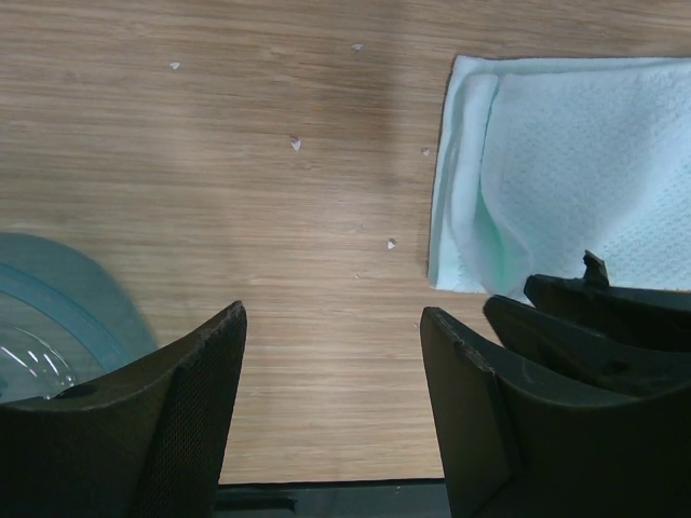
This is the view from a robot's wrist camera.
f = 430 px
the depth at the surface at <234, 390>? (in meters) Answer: About 0.132m
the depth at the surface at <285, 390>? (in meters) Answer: About 0.286m
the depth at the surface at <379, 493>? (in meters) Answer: About 0.348m
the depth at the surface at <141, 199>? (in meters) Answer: About 0.215m
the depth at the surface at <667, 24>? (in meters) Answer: About 0.197m
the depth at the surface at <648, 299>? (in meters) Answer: About 0.156m
